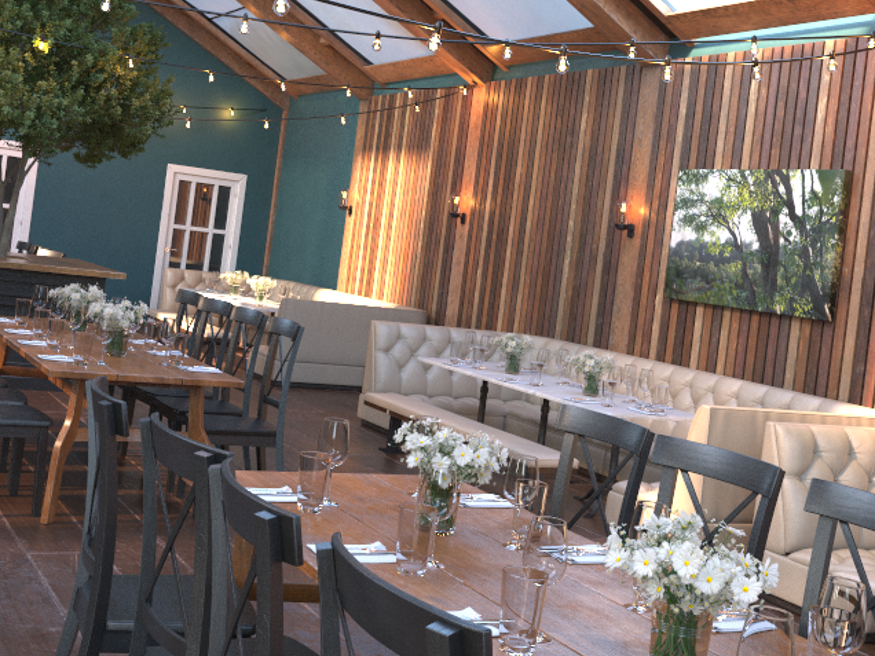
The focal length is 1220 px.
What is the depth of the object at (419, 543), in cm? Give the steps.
Edges: (419, 502), (410, 575)
Actual size ≈ 17.2 cm
Apparent size = √((419 − 410)² + (575 − 502)²) = 74 px
Distance = focal length × actual size / apparent size = 1220 × 17.2 / 74 = 283.6 cm
